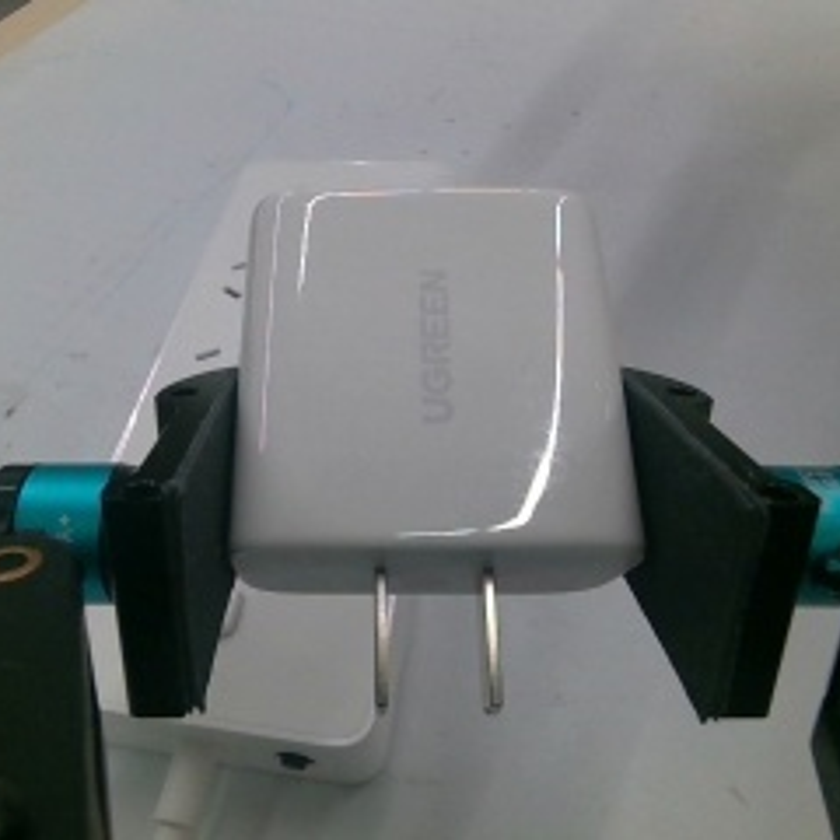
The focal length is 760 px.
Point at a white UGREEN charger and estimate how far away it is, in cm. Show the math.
Location: (435, 477)
Edge pixels: (239, 399), (621, 399)
Apparent size = 621 - 239 = 382 px
Real size: about 4.2 cm
Depth = focal length * real size / apparent size = 760 * 4.2 / 382 = 8.4 cm
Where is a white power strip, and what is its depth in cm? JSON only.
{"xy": [292, 722], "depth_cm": 16.6}
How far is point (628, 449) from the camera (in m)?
0.083
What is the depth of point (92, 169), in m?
0.366
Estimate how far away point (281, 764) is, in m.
0.176
